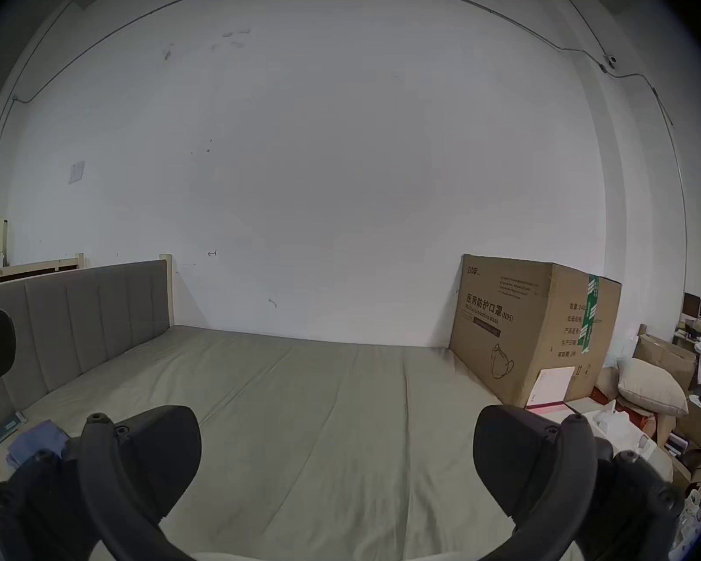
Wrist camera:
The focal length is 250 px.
Pixel (x=340, y=275) has a depth from the camera of 114cm.
Seen from the camera, pixel (x=231, y=198) lies at a depth of 106cm.
Between pixel (x=476, y=391) and pixel (x=231, y=198), the distance is 134cm.
Of pixel (x=405, y=236) and pixel (x=476, y=391), the lower depth value goes to pixel (x=476, y=391).
Pixel (x=340, y=275) and pixel (x=529, y=328) sit about 81cm from each other.
Seen from the camera, pixel (x=283, y=345) lies at a depth of 104cm.
Comparing how far pixel (x=529, y=328) and pixel (x=476, y=163) are from the camera, the farther is pixel (x=476, y=163).
In the real scene, pixel (x=405, y=236) and pixel (x=283, y=345) are separated by 75cm, point to point.
